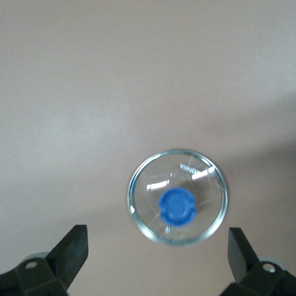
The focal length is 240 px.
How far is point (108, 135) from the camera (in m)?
0.414
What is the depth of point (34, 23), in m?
0.398
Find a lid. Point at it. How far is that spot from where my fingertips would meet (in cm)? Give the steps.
Where the fingertips would meet: at (158, 241), depth ≈ 16.4 cm
Lid: at (177, 197), depth ≈ 37.3 cm
Forward = object depth - fingertip depth = 37.3 - 16.4 = 20.9 cm
Right of the fingertips ≈ 1.7 cm
Down from the fingertips ≈ 1.1 cm
Distance = √(forward² + right² + down²) = √(20.9² + 1.7² + 1.1²) = 21.0 cm
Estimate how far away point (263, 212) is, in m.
0.418
